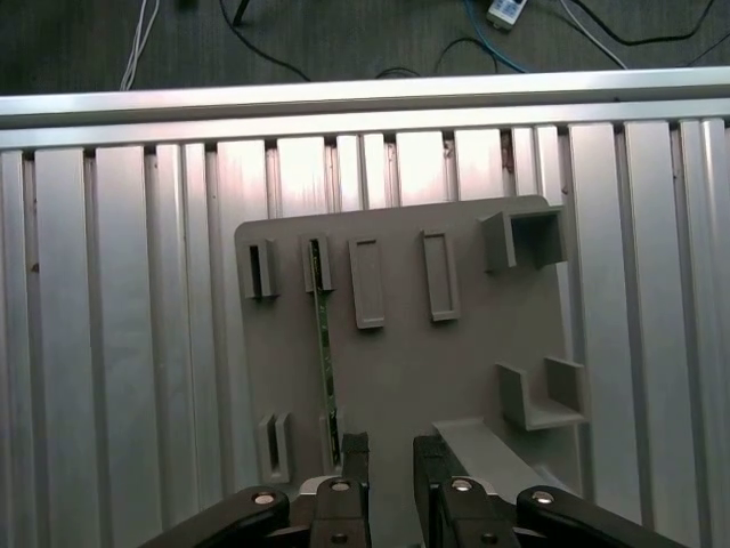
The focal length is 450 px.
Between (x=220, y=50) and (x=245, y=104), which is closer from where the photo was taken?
(x=245, y=104)

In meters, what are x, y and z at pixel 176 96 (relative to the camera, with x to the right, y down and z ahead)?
(-0.123, -0.122, 0.296)

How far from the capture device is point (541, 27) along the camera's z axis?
3.856 ft

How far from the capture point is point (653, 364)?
0.303 metres

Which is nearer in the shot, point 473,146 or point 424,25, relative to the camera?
point 473,146

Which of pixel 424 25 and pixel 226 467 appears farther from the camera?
pixel 424 25

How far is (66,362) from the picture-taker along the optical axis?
11.40 inches

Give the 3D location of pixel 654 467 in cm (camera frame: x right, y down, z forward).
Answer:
(19.6, 12.6, 30.1)

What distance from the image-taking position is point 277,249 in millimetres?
289

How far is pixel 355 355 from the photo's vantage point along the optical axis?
290 millimetres

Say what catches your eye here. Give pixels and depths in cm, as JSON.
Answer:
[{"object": "grey tray", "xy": [399, 378], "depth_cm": 29.0}, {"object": "ram", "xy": [325, 355], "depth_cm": 27.9}]

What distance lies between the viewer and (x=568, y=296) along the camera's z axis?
30.3 cm

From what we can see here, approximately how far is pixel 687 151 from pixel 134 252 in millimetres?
382

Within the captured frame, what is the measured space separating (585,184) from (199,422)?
0.303 m

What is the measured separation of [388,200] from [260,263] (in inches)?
3.73

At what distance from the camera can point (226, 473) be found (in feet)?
0.955

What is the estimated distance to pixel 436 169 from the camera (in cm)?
30.3

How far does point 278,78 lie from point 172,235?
3.188 ft
